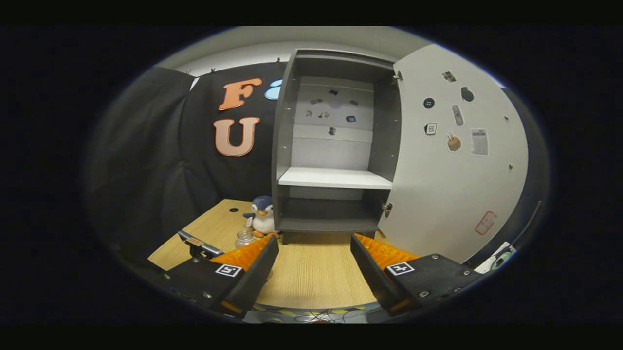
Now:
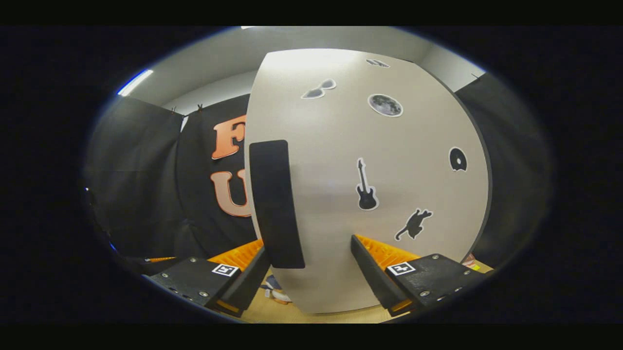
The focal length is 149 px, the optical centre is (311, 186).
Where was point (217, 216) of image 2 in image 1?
[210, 157]
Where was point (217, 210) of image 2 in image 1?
[212, 151]
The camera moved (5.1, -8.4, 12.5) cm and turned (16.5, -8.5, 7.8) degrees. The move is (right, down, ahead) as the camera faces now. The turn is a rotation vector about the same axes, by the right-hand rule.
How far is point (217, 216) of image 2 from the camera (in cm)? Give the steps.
In image 1: (210, 157)
Lens distortion: too large to triangulate
Depth ≈ 74.0 cm
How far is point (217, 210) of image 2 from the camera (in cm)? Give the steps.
In image 1: (212, 151)
Lens distortion: too large to triangulate
Depth ≈ 74.0 cm
